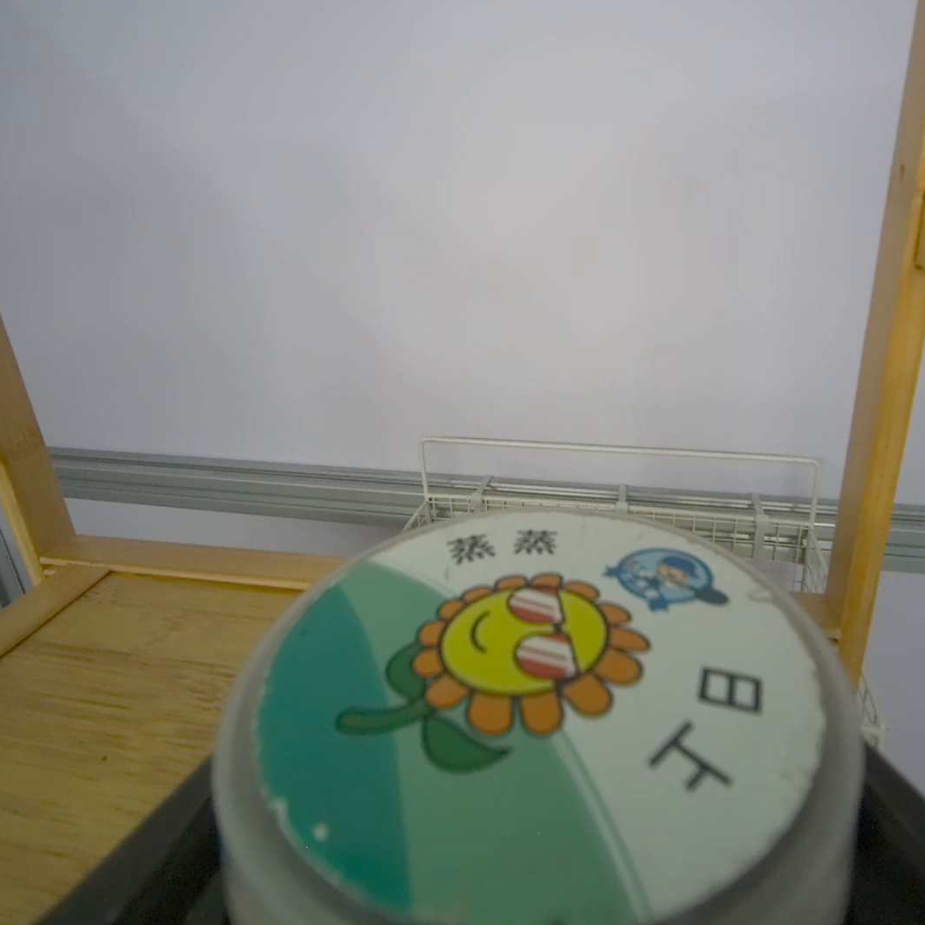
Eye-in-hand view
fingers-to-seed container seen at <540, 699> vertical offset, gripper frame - 2.8 cm up.
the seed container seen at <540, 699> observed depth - 7.0 cm.
